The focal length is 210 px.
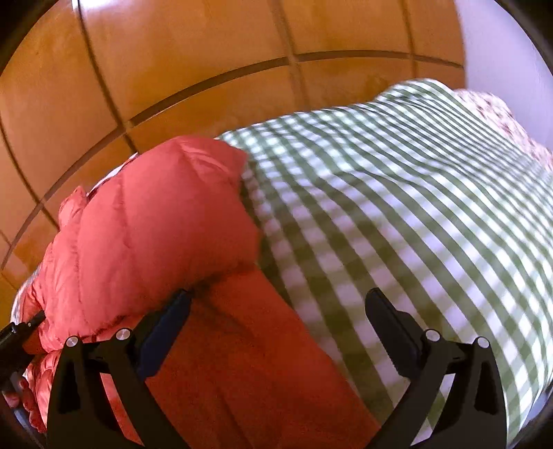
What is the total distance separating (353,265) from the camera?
6.90 inches

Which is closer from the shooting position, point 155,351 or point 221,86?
point 155,351

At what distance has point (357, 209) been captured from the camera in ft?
0.713

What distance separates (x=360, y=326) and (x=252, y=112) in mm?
442

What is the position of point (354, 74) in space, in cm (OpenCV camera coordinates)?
(18.9, -38.1, 38.9)

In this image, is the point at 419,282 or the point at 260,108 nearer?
the point at 419,282

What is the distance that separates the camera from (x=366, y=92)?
427 millimetres

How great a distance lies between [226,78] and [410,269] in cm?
45.2

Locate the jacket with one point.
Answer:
(156, 221)

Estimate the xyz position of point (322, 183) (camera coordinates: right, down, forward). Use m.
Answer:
(0.057, -0.061, 0.259)

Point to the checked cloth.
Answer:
[415,207]

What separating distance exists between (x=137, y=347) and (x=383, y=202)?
0.242 m

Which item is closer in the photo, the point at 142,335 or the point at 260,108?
the point at 142,335

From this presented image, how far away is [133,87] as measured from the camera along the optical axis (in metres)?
0.291

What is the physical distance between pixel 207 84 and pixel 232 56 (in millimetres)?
77

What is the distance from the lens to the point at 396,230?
7.31 inches

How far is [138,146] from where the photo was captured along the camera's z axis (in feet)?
1.251

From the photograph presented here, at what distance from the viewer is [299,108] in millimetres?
429

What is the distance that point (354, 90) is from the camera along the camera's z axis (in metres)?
0.421
